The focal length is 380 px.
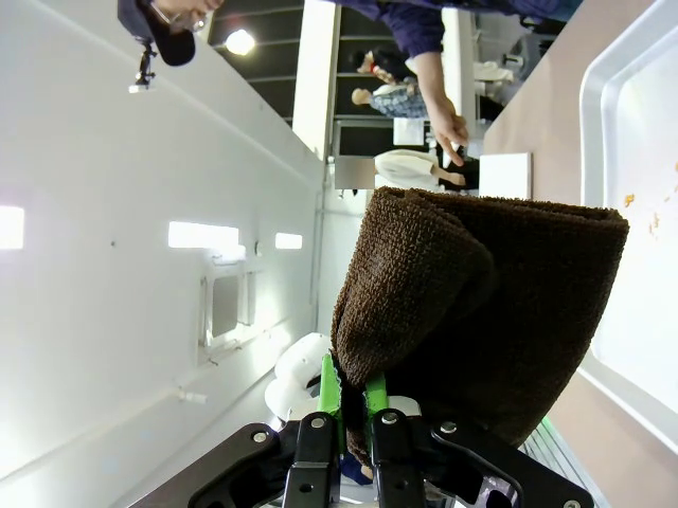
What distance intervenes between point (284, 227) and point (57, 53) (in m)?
3.510

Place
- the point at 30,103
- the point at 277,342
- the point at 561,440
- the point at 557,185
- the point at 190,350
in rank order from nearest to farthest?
the point at 561,440 < the point at 557,185 < the point at 30,103 < the point at 190,350 < the point at 277,342

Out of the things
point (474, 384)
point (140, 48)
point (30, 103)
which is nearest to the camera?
point (474, 384)

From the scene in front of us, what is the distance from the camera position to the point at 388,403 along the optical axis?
0.359 ft

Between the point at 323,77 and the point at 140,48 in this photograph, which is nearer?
the point at 140,48

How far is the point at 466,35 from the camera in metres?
1.780

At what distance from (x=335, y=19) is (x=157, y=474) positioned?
6.733 meters

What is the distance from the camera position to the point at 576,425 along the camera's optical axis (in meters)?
0.400

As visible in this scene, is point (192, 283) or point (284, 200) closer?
point (192, 283)

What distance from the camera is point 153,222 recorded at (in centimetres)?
222.2

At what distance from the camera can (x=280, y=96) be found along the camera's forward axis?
5.781 meters

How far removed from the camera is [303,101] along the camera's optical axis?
5874 millimetres

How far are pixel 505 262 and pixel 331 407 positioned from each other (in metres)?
0.071

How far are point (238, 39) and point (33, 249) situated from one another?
3672 mm

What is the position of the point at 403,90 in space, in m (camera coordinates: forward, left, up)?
(3.654, -0.650, 1.731)

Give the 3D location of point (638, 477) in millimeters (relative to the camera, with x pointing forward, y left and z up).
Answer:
(240, -280, -204)

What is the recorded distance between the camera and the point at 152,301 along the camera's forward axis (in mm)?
2235

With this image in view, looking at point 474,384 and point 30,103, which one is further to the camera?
point 30,103

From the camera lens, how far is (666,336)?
24.7 cm

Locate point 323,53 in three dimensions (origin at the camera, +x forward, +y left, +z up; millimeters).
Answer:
(5773, 256, 3419)

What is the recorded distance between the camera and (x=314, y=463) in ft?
0.274

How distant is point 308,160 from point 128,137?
12.575 ft

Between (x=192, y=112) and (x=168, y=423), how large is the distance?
220.7cm
